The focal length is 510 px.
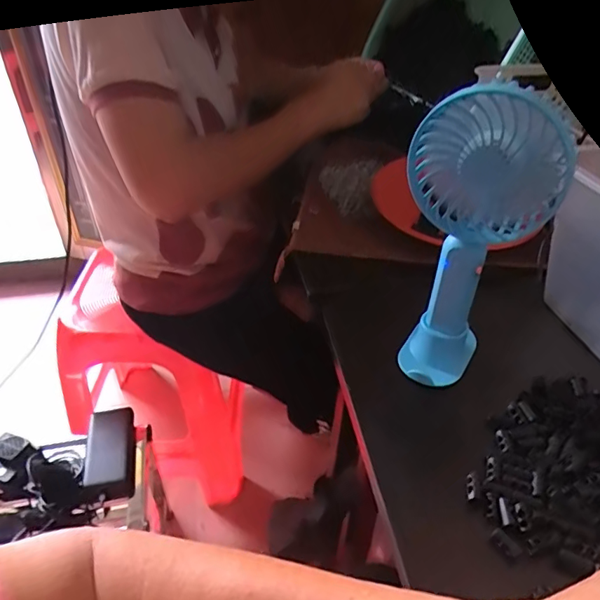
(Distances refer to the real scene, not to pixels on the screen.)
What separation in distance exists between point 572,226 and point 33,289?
1675 millimetres

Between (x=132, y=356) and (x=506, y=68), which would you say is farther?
(x=132, y=356)

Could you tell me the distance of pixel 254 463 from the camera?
1.284m

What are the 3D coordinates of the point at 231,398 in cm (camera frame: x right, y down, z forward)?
(-14.8, 21.4, 110.1)

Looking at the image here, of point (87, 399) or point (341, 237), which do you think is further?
point (87, 399)

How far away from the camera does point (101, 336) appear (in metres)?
0.885

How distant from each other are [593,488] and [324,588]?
191 millimetres

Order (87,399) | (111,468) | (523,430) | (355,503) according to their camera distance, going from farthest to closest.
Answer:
(87,399), (111,468), (355,503), (523,430)

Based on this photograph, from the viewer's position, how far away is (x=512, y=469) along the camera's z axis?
343 mm

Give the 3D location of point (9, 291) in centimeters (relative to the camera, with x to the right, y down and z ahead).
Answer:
(-96.4, -2.9, 168.3)

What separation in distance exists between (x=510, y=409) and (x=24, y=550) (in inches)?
13.10

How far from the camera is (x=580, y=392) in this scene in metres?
0.399

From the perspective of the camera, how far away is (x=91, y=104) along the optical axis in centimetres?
64.6

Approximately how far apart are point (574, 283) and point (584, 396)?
138 mm

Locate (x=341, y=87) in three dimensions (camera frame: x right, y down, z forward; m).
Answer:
(0.064, -0.330, 0.790)

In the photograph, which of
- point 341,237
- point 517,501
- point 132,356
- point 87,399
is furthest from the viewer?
point 87,399

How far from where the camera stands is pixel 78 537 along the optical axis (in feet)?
0.935

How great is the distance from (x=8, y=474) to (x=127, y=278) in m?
0.345

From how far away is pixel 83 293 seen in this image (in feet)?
3.253

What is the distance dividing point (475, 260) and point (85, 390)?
3.516 ft

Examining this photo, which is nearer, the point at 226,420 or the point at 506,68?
the point at 506,68

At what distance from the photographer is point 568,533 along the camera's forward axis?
0.308 meters

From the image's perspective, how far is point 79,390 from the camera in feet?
3.871
